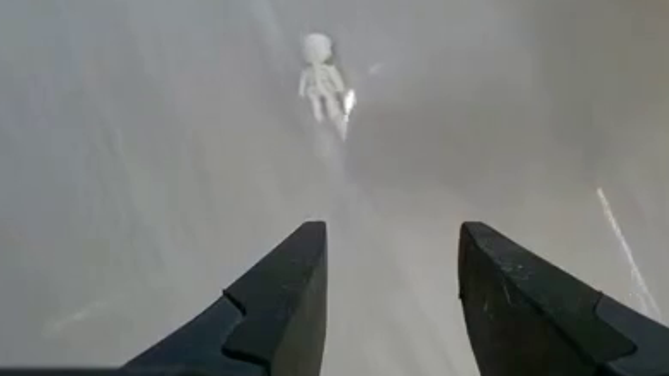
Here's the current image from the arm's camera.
The z-distance from the camera to point (647, 69) is 0.199 metres.
The z-distance from the camera to point (584, 136) is 0.209 metres.
The z-distance from the camera to point (325, 165) is 0.233 metres.
